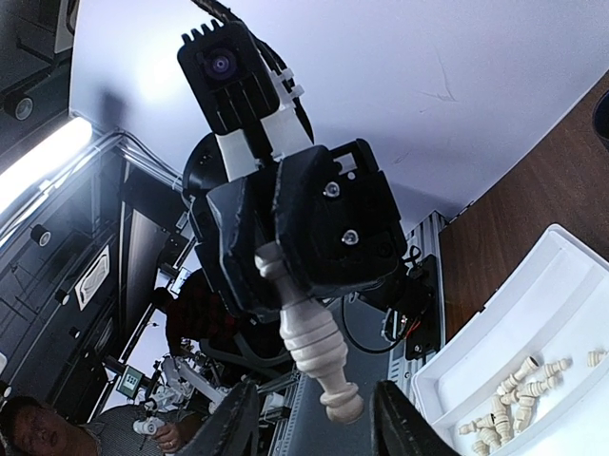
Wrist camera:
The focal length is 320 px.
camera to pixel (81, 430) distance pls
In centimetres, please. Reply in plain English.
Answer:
The depth is 72.4 centimeters.
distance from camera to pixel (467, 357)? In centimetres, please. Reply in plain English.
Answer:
Pixel (467, 357) sits about 36.9 centimeters away.
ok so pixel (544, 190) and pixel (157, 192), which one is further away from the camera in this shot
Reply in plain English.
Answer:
Pixel (157, 192) lies farther out.
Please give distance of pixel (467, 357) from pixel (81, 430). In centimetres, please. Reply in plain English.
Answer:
My estimate is 113.8 centimeters.
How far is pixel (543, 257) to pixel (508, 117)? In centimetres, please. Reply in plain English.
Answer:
They're about 29.1 centimeters apart.
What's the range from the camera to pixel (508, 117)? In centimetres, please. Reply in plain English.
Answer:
About 47.6 centimeters.
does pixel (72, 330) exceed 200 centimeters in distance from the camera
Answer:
Yes.
